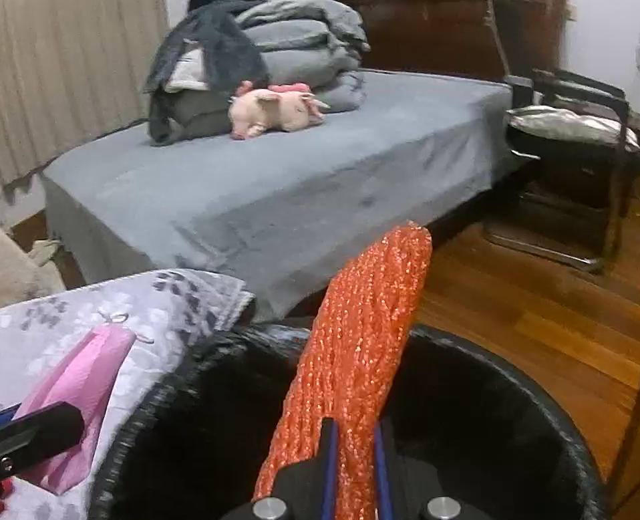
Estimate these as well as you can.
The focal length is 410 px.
As seen in the photo, which lies farther from the camera: the surface at [204, 110] or the surface at [528, 171]?

the surface at [528, 171]

For the surface at [619, 359] and the surface at [393, 359], whose distance to the camera is larger?

the surface at [619, 359]

does the surface at [322, 397] sit further than 8 centimetres away from the lens
(yes/no)

yes

